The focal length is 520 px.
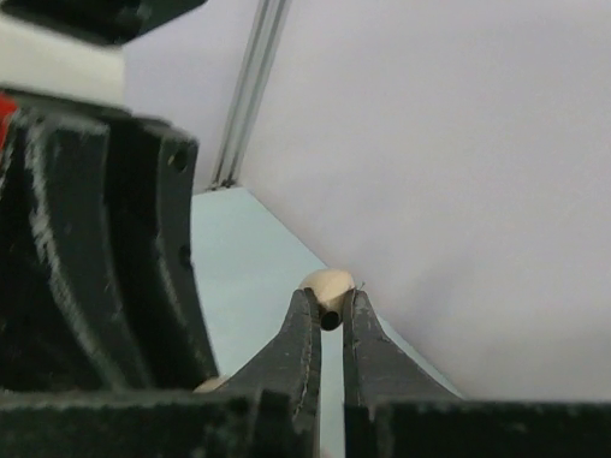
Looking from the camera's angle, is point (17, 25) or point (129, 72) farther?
point (129, 72)

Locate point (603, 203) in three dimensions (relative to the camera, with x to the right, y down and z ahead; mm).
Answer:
(305, -26, 510)

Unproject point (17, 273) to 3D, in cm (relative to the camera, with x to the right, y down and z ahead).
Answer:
(-7.5, 1.2, 13.9)

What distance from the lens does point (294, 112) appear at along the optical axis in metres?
0.78

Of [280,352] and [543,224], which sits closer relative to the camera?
[280,352]

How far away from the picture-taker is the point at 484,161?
0.59m

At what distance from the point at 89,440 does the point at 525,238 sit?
59.8 centimetres

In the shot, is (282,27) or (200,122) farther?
(200,122)

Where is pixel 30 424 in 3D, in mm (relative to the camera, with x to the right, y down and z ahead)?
(-18, 13, 34)

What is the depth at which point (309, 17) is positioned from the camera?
73.1cm

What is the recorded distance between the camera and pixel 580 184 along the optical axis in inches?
20.53

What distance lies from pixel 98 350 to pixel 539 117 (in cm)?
52.6

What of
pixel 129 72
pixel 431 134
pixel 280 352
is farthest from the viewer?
pixel 129 72

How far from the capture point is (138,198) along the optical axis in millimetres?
165

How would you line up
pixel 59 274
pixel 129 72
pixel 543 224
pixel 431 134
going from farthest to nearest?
pixel 129 72 > pixel 431 134 > pixel 543 224 > pixel 59 274

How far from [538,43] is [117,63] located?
491 mm

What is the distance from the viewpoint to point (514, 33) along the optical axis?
54.3cm

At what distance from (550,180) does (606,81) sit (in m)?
0.11

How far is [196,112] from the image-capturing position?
80.4 centimetres

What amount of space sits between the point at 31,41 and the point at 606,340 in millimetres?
577

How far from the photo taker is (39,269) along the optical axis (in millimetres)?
135

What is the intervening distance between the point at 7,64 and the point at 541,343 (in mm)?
588

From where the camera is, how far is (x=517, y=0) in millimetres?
534
